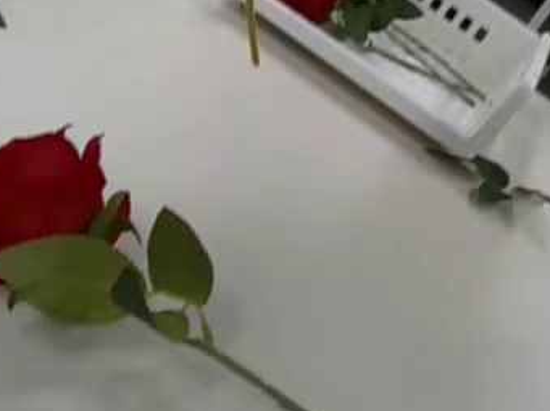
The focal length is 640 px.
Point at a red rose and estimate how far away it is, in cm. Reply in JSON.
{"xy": [21, 190], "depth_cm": 31.2}
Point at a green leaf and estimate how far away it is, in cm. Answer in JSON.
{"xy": [175, 255], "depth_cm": 32.9}
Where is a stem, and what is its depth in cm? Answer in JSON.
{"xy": [228, 363], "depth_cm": 35.7}
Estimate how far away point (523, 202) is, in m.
0.710
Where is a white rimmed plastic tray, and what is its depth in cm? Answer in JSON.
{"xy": [494, 50], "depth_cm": 87.0}
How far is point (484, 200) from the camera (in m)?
0.657
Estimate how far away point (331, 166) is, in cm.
57.5
